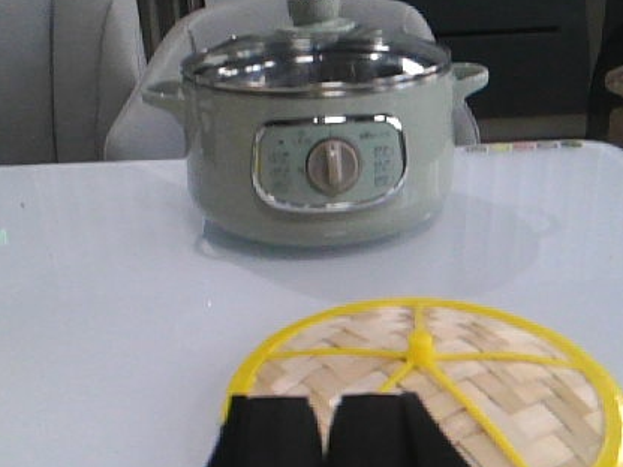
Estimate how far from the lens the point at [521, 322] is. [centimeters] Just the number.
47.0

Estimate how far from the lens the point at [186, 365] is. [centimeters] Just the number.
47.8

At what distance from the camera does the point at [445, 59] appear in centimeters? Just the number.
63.8

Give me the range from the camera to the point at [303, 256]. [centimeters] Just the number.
62.4

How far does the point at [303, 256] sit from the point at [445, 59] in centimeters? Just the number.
20.9

